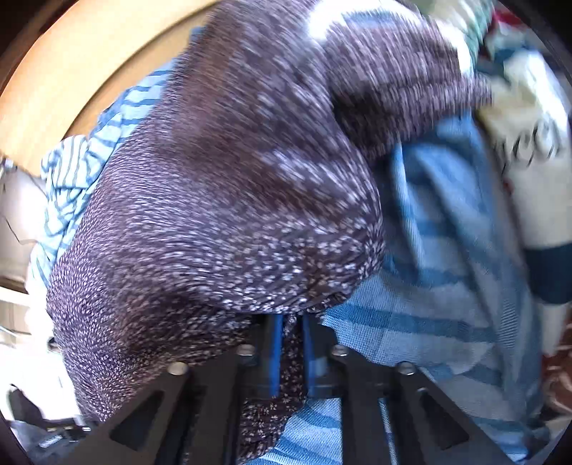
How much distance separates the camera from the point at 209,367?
0.075m

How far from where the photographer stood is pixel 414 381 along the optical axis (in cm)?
6.1

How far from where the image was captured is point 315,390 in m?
0.069

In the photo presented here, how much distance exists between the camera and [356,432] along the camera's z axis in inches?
1.64

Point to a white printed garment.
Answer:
(529, 143)

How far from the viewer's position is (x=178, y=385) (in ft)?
0.201

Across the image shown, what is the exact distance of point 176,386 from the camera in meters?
0.061

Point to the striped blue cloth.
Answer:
(447, 250)

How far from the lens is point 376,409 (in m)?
0.052

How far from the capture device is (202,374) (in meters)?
0.070
